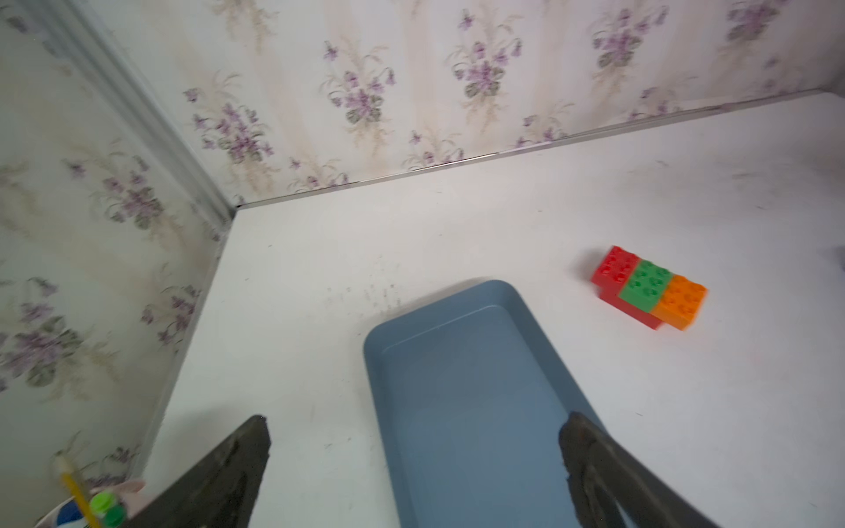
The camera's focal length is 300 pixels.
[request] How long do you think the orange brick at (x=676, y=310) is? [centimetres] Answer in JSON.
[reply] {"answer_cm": 5.2}
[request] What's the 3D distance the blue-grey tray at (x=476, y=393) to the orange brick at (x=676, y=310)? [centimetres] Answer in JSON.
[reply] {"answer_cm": 21.9}
